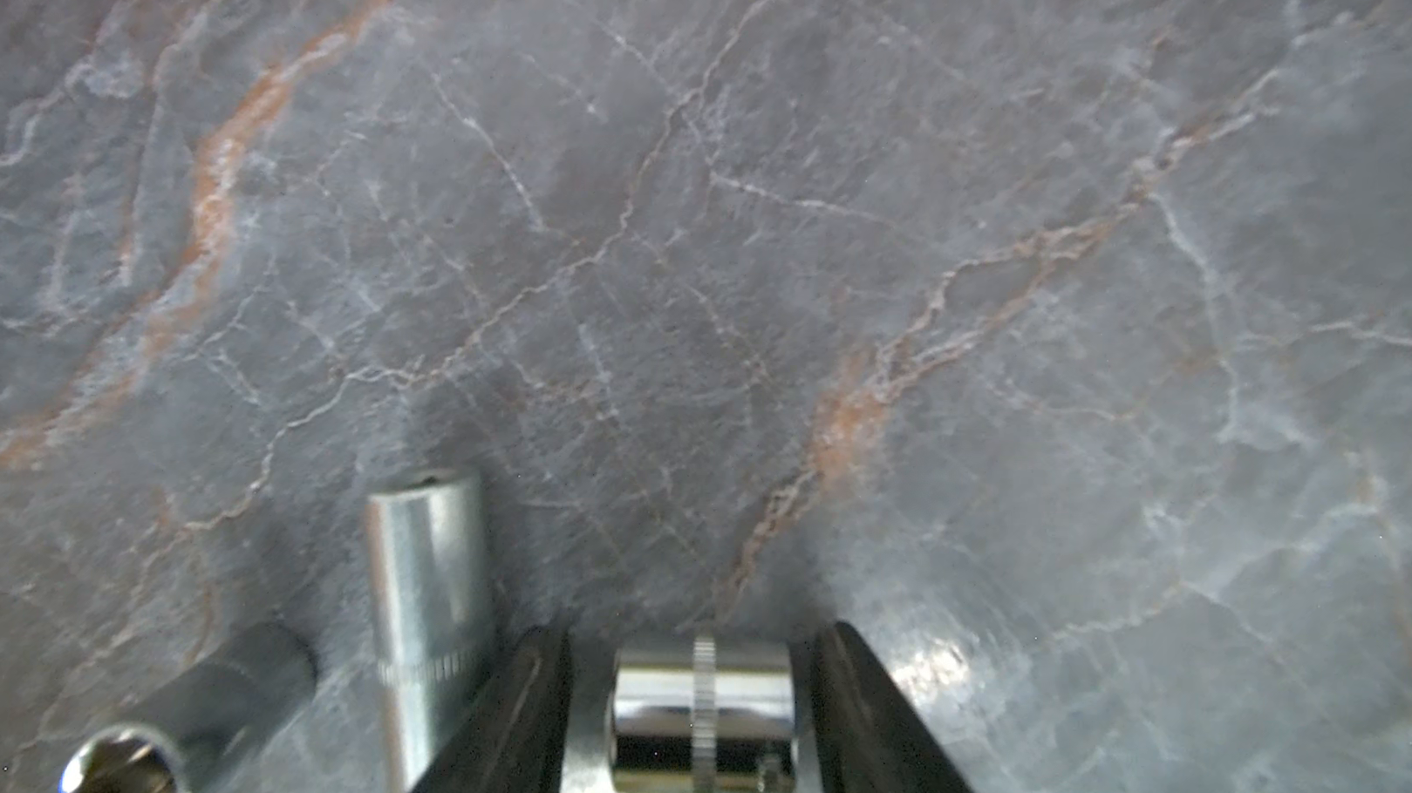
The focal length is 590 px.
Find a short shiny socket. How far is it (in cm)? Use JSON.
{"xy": [703, 714], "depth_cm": 8.4}
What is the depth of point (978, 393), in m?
0.097
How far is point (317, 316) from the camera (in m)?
0.100
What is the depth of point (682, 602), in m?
0.099
